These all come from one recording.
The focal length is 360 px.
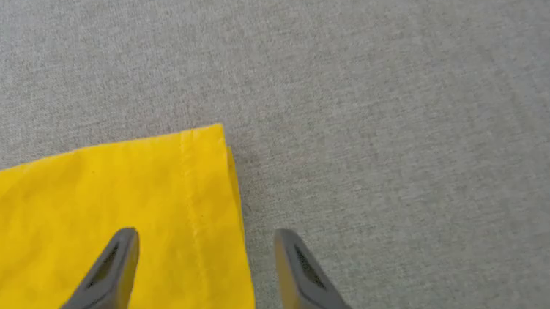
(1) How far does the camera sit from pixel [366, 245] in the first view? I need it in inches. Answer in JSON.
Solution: {"value_in": 5.2}
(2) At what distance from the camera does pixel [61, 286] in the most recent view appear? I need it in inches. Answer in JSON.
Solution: {"value_in": 4.5}
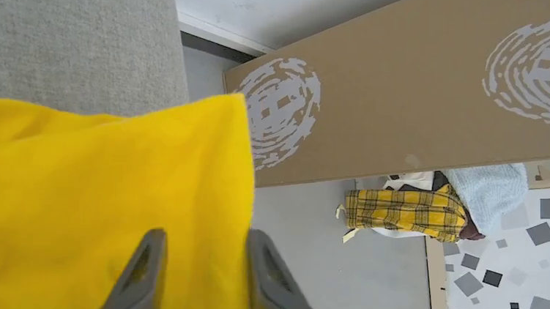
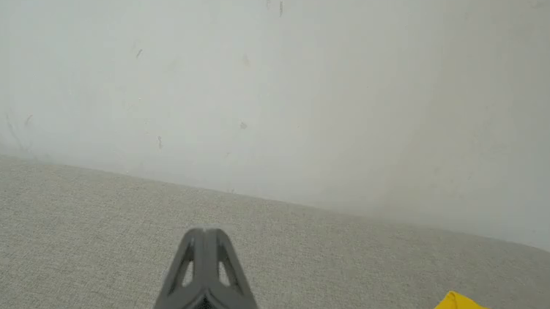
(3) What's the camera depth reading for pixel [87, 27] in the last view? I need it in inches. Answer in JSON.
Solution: {"value_in": 18.6}
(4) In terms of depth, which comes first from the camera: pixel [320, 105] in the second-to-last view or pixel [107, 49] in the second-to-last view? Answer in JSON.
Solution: {"value": "pixel [107, 49] in the second-to-last view"}
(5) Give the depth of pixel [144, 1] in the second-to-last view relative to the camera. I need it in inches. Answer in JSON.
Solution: {"value_in": 7.1}
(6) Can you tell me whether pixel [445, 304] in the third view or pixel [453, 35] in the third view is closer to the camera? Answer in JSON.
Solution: {"value": "pixel [445, 304] in the third view"}
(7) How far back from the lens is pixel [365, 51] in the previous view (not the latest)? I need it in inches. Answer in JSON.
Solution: {"value_in": 24.8}
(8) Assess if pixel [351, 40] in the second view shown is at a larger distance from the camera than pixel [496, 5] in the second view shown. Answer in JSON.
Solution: {"value": true}
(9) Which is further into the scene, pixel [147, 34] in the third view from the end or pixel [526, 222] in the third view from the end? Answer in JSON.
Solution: {"value": "pixel [147, 34] in the third view from the end"}
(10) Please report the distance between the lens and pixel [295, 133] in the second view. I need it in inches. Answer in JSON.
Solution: {"value_in": 25.7}
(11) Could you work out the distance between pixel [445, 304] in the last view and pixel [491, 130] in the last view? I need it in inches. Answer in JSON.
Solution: {"value_in": 11.4}
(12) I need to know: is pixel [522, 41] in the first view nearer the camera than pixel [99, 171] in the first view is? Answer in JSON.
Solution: {"value": false}
